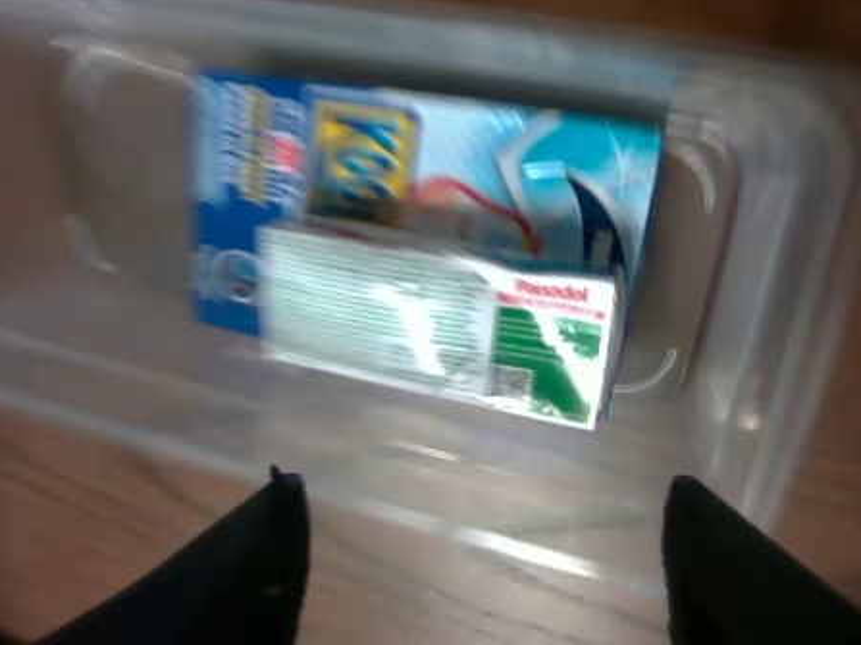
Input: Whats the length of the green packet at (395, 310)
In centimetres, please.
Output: approximately 11.6 cm
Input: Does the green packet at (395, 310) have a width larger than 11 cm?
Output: no
